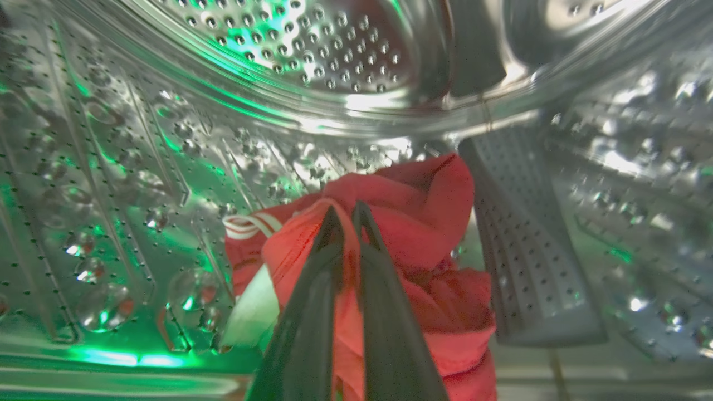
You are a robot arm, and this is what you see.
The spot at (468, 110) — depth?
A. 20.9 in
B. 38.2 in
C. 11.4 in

C.

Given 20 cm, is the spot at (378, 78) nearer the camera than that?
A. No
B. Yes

A.

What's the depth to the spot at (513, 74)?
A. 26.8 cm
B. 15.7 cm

A.

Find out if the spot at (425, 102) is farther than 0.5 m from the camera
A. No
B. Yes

A.

